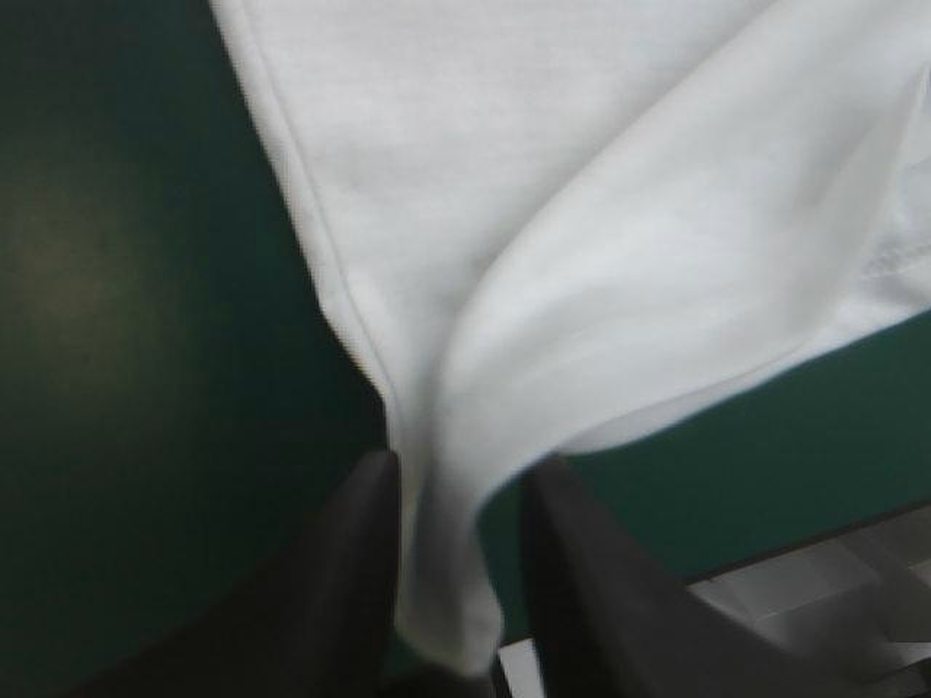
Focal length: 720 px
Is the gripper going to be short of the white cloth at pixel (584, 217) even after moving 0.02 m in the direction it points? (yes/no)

Yes.

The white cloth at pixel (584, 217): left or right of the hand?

right

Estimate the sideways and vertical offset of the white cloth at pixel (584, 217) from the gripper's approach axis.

0.024 m right / 0.039 m up.

